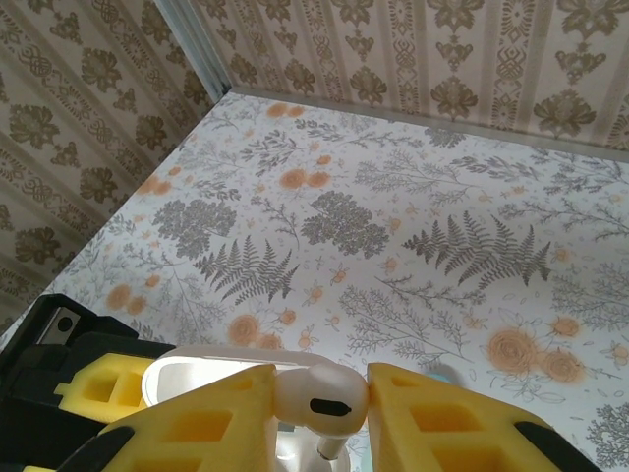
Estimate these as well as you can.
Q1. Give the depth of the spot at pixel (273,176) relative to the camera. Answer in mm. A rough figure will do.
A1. 598

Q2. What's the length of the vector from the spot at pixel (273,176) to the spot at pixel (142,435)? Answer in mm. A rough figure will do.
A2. 552

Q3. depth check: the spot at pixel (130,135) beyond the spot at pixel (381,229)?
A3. Yes.

